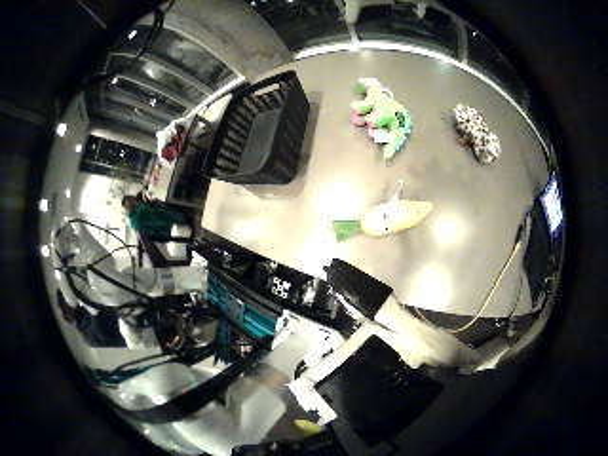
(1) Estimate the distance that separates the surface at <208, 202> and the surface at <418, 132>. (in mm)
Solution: Close to 844 mm.
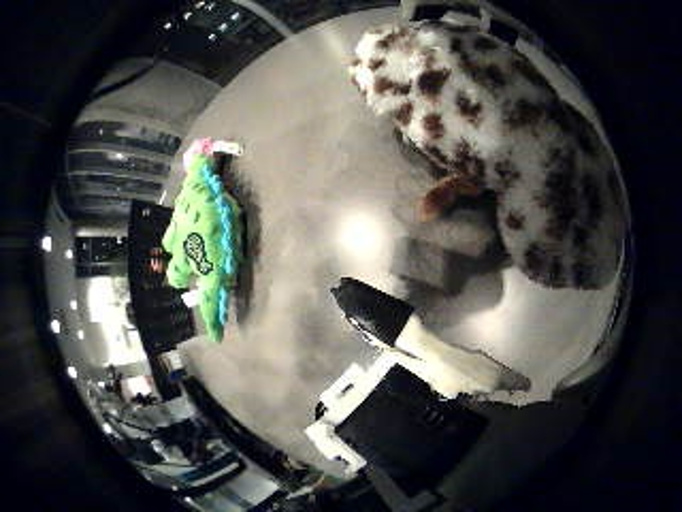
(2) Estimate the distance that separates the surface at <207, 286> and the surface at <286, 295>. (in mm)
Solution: Close to 82 mm.
